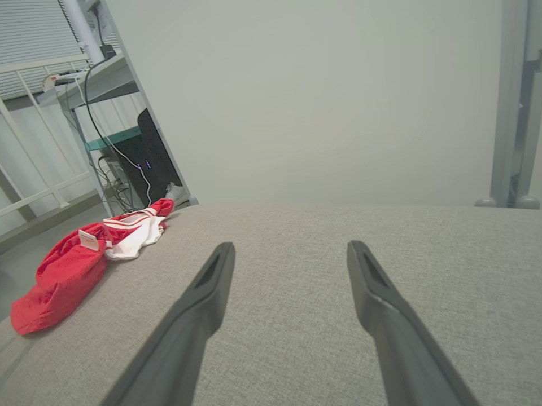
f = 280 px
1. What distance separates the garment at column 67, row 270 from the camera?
36.9 centimeters
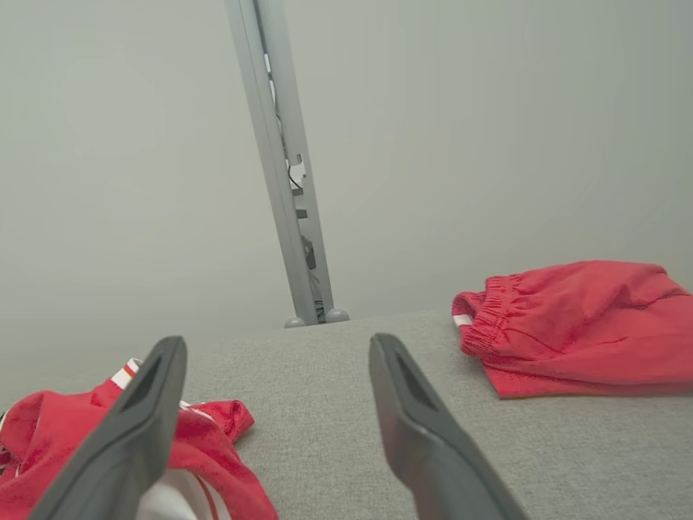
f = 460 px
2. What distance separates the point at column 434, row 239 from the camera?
73.7 centimeters
